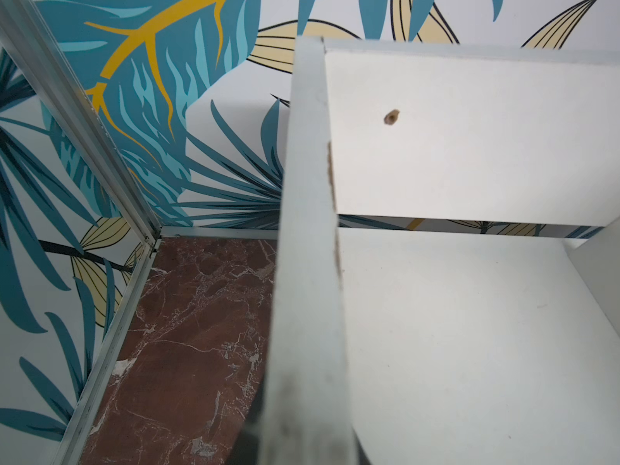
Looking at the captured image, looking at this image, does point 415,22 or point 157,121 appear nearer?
point 415,22

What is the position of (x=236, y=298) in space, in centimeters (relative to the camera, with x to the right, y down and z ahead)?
(-12.0, 10.0, 41.6)

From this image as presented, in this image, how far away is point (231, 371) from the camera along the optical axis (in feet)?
1.17

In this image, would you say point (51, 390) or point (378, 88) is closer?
point (378, 88)

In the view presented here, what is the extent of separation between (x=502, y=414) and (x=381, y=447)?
2.50 inches

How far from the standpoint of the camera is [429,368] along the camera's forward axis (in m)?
0.14

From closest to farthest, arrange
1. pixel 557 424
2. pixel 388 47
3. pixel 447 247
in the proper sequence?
pixel 388 47
pixel 557 424
pixel 447 247

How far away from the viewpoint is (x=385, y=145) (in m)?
0.13

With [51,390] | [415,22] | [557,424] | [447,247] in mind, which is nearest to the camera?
[557,424]

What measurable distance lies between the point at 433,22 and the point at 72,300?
551mm

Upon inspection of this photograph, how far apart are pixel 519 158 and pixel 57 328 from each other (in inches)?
19.48

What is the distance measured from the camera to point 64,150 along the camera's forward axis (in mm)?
321

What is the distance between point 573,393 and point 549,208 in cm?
9.2

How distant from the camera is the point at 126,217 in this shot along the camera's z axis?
0.44 m

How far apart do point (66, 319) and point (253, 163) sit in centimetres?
32.9

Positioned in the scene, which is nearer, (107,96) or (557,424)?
(557,424)

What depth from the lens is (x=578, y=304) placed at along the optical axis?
0.17m

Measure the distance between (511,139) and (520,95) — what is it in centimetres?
2.1

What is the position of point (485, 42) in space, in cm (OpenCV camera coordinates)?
(19.3, -19.7, 29.9)

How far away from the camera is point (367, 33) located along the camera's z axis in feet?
0.94

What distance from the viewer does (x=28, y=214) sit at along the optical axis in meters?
0.28

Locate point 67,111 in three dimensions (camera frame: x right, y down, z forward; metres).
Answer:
(-0.297, -0.138, 0.299)

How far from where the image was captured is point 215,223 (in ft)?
1.66
